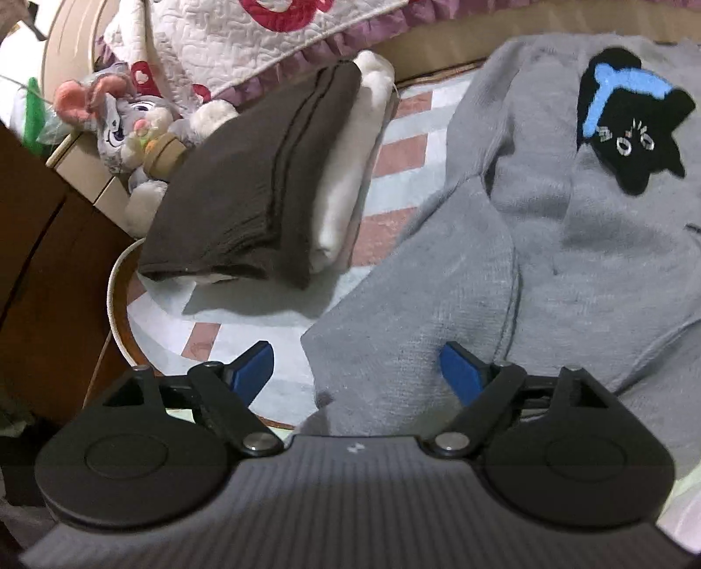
### Let me check the distance from the checked pink-and-grey mat located at column 394, row 152 to the point at column 287, row 39. Use centimeters. Don't guess: give "can't see it" if it isn't shown.
34.9 cm

### Which lies at the greater depth: the point at column 154, row 148 or the point at column 331, row 267?
the point at column 154, row 148

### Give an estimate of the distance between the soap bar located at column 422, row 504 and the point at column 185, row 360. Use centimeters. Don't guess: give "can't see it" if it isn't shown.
can't see it

